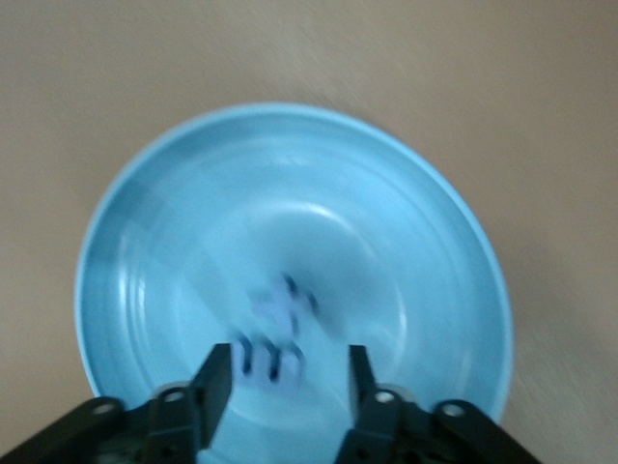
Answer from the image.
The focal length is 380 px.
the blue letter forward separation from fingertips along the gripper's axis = 21 millimetres
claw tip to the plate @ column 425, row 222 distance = 90 millimetres
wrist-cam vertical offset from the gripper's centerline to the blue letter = 21 millimetres up
